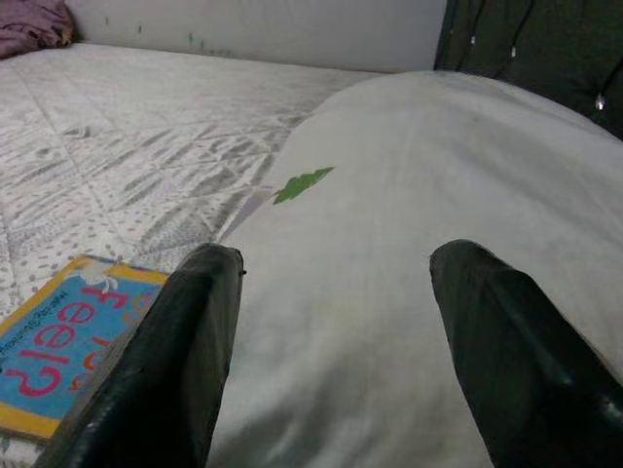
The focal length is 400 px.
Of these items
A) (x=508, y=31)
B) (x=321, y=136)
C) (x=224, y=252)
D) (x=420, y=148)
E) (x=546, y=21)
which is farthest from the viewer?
(x=508, y=31)

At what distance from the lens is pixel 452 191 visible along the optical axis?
0.692 feet

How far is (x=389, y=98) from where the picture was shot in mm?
356

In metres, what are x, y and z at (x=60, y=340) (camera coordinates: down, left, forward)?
(0.084, 0.195, 0.305)

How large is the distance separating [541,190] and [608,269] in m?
0.057

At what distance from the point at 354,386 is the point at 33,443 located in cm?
21.4

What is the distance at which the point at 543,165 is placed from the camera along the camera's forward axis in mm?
227

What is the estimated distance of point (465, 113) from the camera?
29.5 centimetres

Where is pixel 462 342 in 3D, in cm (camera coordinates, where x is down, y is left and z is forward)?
(2.4, -3.3, 8.7)

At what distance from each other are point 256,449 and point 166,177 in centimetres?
46.7

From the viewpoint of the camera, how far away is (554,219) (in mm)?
185

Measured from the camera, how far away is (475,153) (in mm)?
241

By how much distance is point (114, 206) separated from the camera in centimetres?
48.3

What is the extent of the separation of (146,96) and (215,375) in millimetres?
960

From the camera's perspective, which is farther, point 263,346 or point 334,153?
point 334,153

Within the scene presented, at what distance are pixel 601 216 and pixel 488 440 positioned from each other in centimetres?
15.3

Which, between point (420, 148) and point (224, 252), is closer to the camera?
point (224, 252)

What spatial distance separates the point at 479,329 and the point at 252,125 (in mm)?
746

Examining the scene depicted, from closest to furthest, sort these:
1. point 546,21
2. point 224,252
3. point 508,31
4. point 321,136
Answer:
point 224,252, point 321,136, point 546,21, point 508,31

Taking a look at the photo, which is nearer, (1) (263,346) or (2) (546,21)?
(1) (263,346)

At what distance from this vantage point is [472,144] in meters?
0.251

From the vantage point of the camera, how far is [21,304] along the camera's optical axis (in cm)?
33.6

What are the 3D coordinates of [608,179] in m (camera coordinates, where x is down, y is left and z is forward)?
(-0.027, -0.158, 0.213)
